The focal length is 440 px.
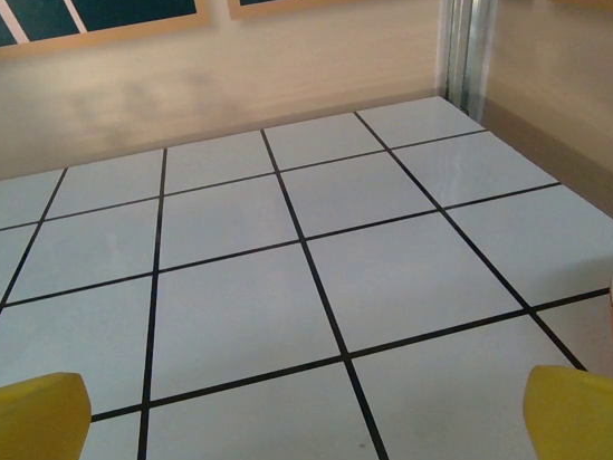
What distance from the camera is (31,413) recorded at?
75mm

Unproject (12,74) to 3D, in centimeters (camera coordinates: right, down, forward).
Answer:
(-27.9, -14.8, 40.7)

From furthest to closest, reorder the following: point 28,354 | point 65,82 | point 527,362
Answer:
point 65,82
point 28,354
point 527,362

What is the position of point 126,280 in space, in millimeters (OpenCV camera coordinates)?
(-117, 33, 283)

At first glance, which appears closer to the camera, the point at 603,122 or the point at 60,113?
the point at 603,122

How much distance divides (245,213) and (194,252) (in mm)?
52

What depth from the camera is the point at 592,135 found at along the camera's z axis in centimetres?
35.7

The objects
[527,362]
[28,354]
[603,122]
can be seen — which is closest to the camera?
[527,362]

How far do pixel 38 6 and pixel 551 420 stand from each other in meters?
0.481

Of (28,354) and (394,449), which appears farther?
(28,354)

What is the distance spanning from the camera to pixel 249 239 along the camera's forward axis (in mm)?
306

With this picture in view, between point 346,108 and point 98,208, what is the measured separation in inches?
11.21

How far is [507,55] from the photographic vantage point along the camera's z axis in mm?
442

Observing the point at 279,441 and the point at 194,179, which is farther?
the point at 194,179

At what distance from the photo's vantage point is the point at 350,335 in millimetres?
231

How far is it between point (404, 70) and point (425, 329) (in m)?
0.354

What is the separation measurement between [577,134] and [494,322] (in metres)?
0.232

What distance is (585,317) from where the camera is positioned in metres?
0.225

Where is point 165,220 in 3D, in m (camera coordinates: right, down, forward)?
(-0.108, -0.007, 0.336)

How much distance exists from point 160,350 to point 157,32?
1.057ft

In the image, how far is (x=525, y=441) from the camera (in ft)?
0.587

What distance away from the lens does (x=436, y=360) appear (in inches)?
8.41

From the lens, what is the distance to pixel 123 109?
44.8cm
